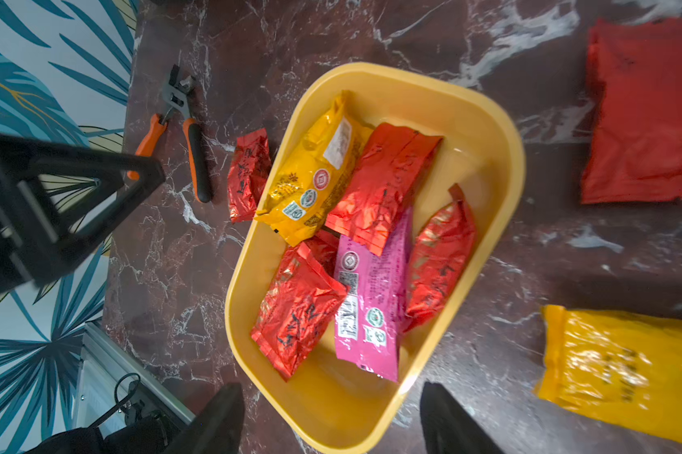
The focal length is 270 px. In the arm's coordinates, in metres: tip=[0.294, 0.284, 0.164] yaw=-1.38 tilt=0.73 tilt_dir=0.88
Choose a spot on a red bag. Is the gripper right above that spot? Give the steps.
Red bag: pixel (251, 163)
Where the gripper would land: (404, 335)
Error right in the image ≈ -0.160 m
Error up in the image ≈ 0.138 m
Image right, in the arm's axes = (cos(yaw), sin(yaw)) = (cos(-1.38), sin(-1.38)) = (0.190, -0.982)
Image up, in the arm's axes = (-sin(yaw), cos(yaw)) = (0.982, 0.190)
Move = error right × image right + error up × image up = -0.160 × (0.190, -0.982) + 0.138 × (0.982, 0.190) = (0.105, 0.183) m
Target = tip + move = (0.294, 0.284) + (0.105, 0.183) = (0.399, 0.467) m
Distance to move = √(0.105² + 0.183²) = 0.211 m
Lined up (within 0.02 m)? 0.211 ≥ 0.02, so no
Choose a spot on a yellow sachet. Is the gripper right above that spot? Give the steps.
Yellow sachet: pixel (637, 372)
Where the gripper would land: (404, 335)
Error right in the image ≈ 0.113 m
Error up in the image ≈ -0.007 m
Image right, in the arm's axes = (cos(yaw), sin(yaw)) = (cos(-1.38), sin(-1.38)) = (0.190, -0.982)
Image up, in the arm's axes = (-sin(yaw), cos(yaw)) = (0.982, 0.190)
Move = error right × image right + error up × image up = 0.113 × (0.190, -0.982) + (-0.007) × (0.982, 0.190) = (0.015, -0.112) m
Target = tip + move = (0.294, 0.284) + (0.015, -0.112) = (0.309, 0.172) m
Distance to move = √(0.015² + (-0.112)²) = 0.113 m
Lined up (within 0.02 m)? 0.113 ≥ 0.02, so no
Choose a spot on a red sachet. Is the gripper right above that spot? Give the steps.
Red sachet: pixel (392, 166)
Where the gripper would land: (404, 335)
Error right in the image ≈ -0.012 m
Error up in the image ≈ 0.110 m
Image right, in the arm's axes = (cos(yaw), sin(yaw)) = (cos(-1.38), sin(-1.38)) = (0.190, -0.982)
Image up, in the arm's axes = (-sin(yaw), cos(yaw)) = (0.982, 0.190)
Move = error right × image right + error up × image up = -0.012 × (0.190, -0.982) + 0.110 × (0.982, 0.190) = (0.106, 0.033) m
Target = tip + move = (0.294, 0.284) + (0.106, 0.033) = (0.400, 0.317) m
Distance to move = √(0.106² + 0.033²) = 0.111 m
Lined up (within 0.02 m)? 0.111 ≥ 0.02, so no
